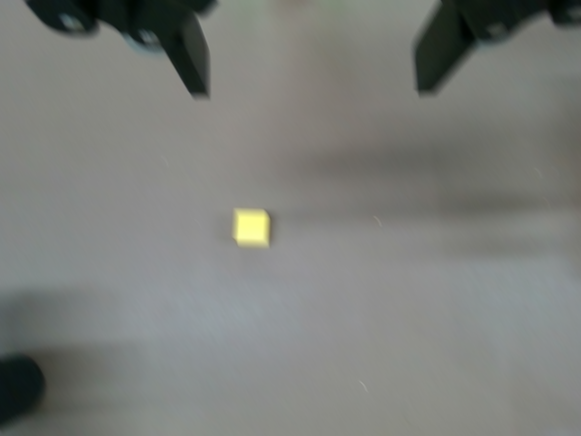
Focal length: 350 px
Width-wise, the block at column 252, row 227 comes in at 5.5 centimeters.
